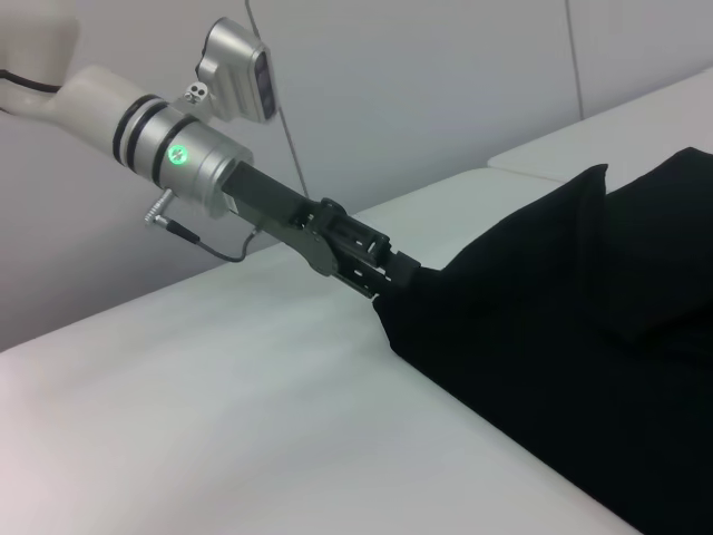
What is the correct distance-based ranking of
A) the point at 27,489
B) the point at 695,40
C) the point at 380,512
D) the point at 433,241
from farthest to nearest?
the point at 695,40, the point at 433,241, the point at 27,489, the point at 380,512

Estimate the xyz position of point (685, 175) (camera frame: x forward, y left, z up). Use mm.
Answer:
(620, -293, 85)

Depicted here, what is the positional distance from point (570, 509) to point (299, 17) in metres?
0.622

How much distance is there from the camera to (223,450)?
41.6cm

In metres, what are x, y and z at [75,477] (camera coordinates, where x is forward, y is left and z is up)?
(0.433, 0.183, -0.133)

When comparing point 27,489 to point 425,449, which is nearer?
point 425,449

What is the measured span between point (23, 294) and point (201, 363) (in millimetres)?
322

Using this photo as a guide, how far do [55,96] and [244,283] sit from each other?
274 mm

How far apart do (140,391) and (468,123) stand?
1.764 ft

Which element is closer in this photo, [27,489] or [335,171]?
[27,489]

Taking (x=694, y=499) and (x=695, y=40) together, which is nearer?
(x=694, y=499)

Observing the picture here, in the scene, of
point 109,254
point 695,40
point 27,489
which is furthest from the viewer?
point 695,40

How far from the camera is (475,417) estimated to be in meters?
0.379

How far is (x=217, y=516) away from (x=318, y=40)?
1.865 ft

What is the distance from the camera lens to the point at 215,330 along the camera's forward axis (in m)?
0.589

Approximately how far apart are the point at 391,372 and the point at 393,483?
0.107 meters

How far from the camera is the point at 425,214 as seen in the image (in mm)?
727

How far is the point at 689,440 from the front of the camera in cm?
32.0

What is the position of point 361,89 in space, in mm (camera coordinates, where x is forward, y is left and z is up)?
(806, 2, 213)

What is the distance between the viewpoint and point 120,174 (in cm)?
74.5

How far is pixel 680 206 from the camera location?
562mm

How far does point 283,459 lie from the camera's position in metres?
0.391

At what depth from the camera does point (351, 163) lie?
0.829m
